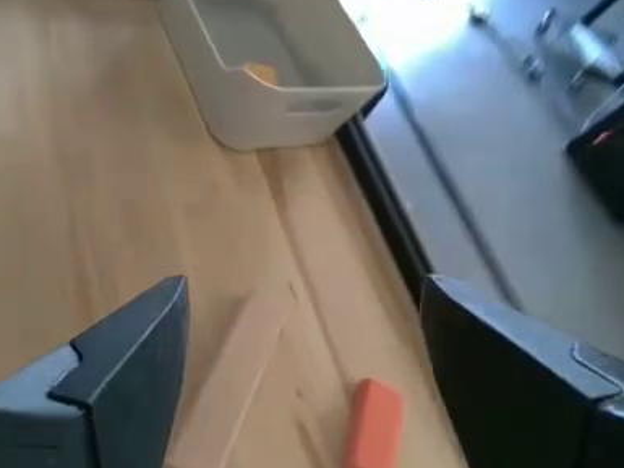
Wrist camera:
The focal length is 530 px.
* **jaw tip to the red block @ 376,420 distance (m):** 0.267
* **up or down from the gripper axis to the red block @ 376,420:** down
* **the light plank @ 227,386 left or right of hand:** left
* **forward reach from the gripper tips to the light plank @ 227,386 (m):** 0.158
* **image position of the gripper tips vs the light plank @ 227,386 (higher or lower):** higher
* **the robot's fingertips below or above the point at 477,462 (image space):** above
